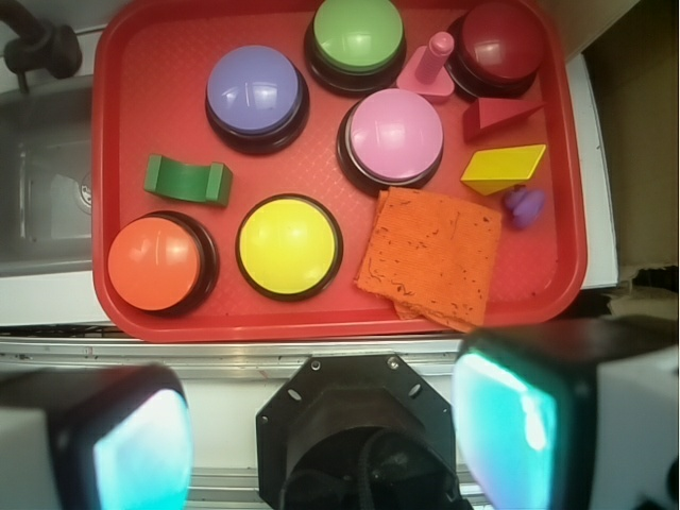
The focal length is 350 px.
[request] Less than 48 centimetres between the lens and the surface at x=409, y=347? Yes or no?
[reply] Yes
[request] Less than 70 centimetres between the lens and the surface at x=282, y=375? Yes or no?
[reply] Yes
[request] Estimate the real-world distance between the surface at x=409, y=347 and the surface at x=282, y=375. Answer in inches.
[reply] ~5 inches
